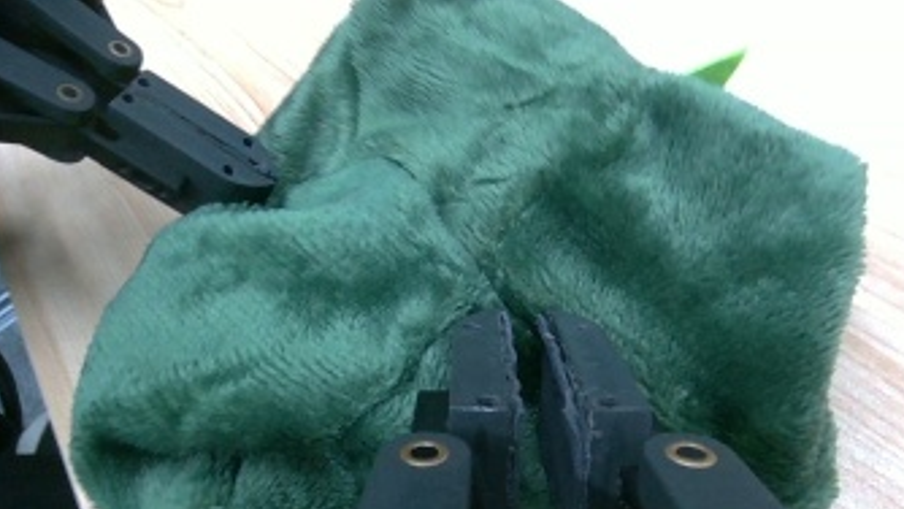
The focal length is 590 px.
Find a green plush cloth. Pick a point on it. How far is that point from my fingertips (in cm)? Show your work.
Where the fingertips would meet: at (519, 356), depth ≈ 11.2 cm
Green plush cloth: at (442, 310), depth ≈ 9.8 cm
Forward = object depth - fingertip depth = 9.8 - 11.2 = -1.4 cm
Right of the fingertips ≈ -1.4 cm
Down from the fingertips ≈ -0.8 cm
Distance = √(forward² + right² + down²) = √((-1.4)² + (-1.4)² + (-0.8)²) = 2.1 cm
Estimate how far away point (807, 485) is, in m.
0.093
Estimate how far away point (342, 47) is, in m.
0.158
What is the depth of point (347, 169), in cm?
12.5
